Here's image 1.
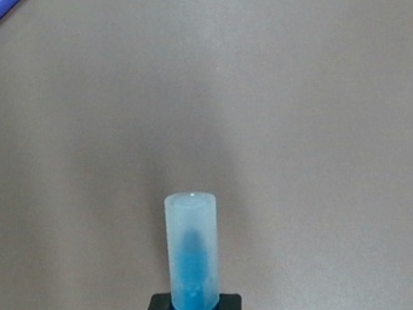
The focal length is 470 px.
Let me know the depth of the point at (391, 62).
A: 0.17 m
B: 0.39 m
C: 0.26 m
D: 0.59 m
B
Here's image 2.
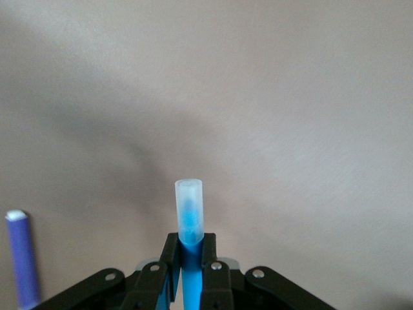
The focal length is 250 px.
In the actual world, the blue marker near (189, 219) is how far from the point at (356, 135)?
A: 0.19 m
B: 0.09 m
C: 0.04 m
A
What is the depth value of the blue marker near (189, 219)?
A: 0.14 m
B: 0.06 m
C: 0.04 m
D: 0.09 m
A
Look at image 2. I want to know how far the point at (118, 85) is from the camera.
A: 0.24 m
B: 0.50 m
A
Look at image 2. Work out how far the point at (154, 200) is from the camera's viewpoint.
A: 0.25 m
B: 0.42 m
A
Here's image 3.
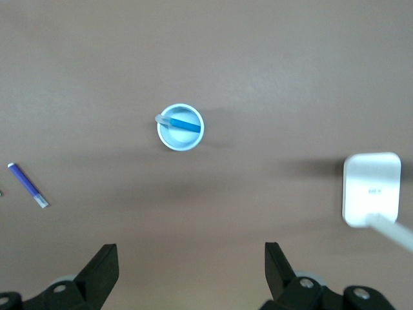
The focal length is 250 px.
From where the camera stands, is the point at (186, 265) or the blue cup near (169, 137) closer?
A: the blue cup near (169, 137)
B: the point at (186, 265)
A
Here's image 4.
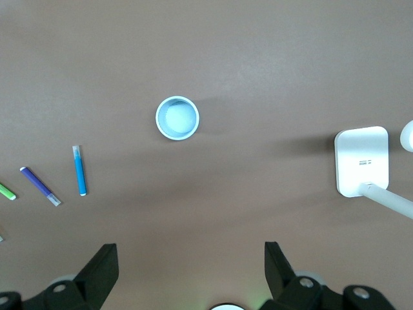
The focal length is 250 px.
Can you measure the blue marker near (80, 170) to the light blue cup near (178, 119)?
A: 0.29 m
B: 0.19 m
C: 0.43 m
A
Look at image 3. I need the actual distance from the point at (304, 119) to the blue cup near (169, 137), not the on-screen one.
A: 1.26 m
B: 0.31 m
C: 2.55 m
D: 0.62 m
B
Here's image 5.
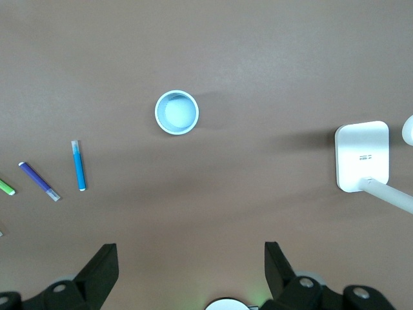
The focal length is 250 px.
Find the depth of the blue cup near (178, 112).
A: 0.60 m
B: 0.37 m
A
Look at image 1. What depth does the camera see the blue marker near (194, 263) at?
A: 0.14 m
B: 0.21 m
A
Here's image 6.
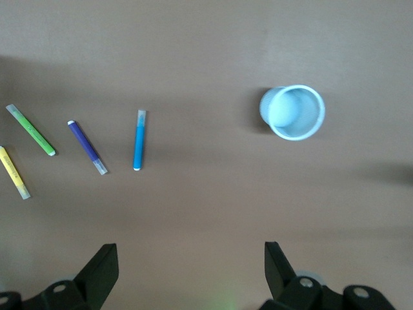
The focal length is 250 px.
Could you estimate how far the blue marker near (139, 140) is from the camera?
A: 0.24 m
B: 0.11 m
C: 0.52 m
C
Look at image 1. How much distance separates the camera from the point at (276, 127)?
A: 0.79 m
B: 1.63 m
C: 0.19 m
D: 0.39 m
D
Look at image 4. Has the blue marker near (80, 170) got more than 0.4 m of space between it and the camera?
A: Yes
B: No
A
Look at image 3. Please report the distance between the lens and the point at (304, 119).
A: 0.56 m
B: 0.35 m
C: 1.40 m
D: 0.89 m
A
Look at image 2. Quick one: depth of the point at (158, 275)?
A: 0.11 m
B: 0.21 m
A
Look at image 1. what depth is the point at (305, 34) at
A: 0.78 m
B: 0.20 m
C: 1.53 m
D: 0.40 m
D
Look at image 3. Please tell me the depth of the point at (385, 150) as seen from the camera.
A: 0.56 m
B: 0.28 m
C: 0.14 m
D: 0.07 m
A
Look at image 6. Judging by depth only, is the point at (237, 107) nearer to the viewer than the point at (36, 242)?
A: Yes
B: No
A
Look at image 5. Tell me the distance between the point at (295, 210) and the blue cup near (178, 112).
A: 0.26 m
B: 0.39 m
B
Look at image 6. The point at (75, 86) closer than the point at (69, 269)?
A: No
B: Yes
B
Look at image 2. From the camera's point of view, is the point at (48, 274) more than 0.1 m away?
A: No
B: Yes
B
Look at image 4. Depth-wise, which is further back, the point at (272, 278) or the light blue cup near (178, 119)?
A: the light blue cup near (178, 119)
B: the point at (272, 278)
A
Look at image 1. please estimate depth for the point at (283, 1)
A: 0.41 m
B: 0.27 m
A
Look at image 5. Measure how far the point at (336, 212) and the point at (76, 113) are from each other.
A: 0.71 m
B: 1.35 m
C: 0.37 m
A
